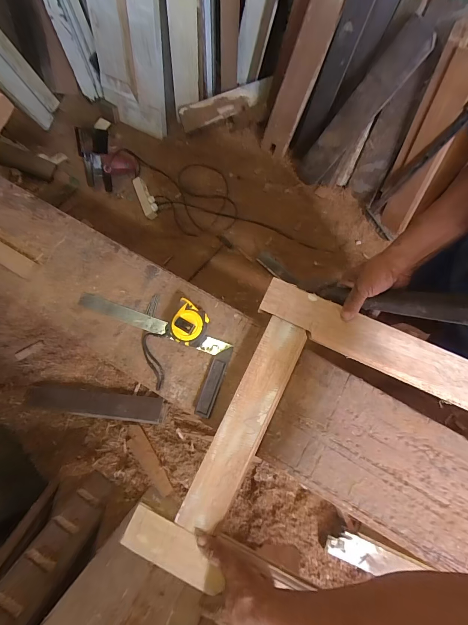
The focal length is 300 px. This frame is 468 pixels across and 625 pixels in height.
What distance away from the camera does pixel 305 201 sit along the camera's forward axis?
1327mm

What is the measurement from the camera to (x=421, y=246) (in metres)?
0.431

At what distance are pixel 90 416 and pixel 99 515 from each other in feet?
0.989

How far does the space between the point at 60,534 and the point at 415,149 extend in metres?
1.574

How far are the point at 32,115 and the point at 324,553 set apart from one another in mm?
2056

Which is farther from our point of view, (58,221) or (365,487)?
(58,221)

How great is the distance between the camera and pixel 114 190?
137.8cm

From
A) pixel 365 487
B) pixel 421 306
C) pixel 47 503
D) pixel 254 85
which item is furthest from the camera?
pixel 254 85

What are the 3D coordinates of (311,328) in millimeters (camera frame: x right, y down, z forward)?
(132, 28, 505)

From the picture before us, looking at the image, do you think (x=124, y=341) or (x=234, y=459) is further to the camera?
(x=124, y=341)

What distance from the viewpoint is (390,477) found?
19.10 inches

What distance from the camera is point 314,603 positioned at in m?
0.345

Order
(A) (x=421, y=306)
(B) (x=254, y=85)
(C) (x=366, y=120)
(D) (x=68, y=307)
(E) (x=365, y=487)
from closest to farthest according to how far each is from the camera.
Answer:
(A) (x=421, y=306), (E) (x=365, y=487), (D) (x=68, y=307), (C) (x=366, y=120), (B) (x=254, y=85)

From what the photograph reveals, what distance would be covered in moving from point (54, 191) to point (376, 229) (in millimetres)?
1433

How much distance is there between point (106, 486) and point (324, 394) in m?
0.694

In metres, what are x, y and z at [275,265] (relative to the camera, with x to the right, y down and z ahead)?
(0.179, -0.200, 1.270)

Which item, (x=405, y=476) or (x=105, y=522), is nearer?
(x=405, y=476)

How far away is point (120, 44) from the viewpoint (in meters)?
1.145

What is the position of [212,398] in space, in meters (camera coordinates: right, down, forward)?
(-0.037, 0.148, 0.512)

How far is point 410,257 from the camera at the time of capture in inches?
17.33

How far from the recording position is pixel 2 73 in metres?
1.238

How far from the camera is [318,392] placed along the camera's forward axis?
1.688ft

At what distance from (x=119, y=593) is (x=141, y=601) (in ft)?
0.173
